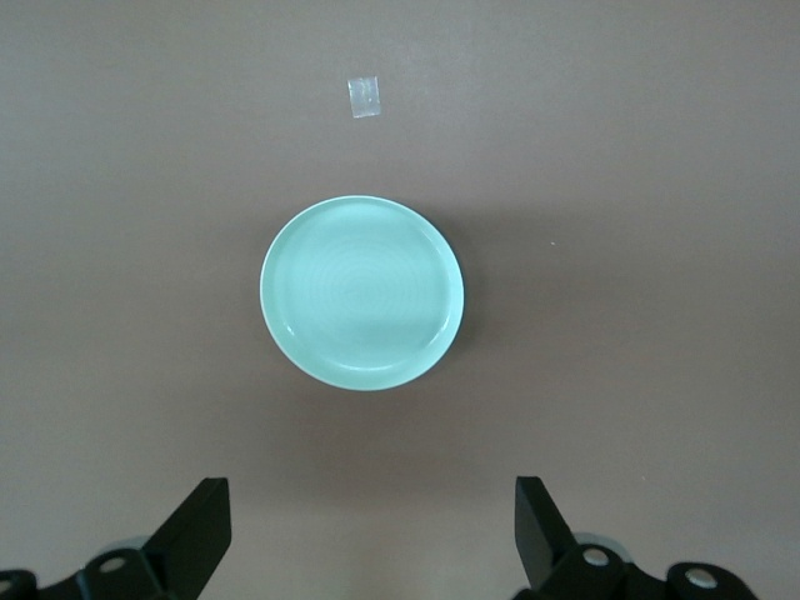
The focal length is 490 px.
Seen from the gripper's frame, the fingertips reach the green plate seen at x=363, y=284 by moving 2.8 centimetres to the left, 5.6 centimetres up and 29.2 centimetres forward.
